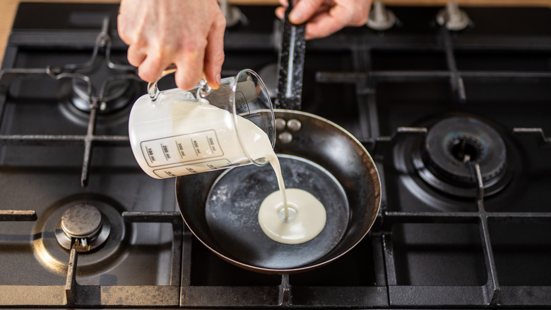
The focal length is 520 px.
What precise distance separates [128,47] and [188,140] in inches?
16.1

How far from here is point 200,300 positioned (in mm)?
720

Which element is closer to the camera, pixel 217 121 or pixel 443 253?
pixel 217 121

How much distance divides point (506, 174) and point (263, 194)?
1.35 ft

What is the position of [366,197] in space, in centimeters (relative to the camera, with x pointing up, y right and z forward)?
(-7, 14, 81)

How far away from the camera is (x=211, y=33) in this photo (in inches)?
27.2

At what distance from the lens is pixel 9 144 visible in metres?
0.85

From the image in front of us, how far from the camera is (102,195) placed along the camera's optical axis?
84 cm

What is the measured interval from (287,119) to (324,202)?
0.15 meters

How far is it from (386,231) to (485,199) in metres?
0.19

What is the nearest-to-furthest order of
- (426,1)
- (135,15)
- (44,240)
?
(135,15), (44,240), (426,1)

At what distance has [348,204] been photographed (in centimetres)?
84

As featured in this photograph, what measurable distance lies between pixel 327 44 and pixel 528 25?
421 mm

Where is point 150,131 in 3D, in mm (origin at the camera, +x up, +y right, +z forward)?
(29, -160, 662)

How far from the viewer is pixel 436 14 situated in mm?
1083

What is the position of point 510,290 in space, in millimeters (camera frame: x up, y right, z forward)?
(-192, 334, 737)

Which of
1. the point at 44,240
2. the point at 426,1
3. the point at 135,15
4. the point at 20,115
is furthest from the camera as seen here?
the point at 426,1

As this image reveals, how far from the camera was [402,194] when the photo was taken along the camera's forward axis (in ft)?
2.82

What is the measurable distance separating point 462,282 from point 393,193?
17 cm

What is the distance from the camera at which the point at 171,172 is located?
2.30ft

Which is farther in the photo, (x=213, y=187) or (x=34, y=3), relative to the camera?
(x=34, y=3)

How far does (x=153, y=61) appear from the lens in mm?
643

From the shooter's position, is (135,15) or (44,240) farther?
(44,240)
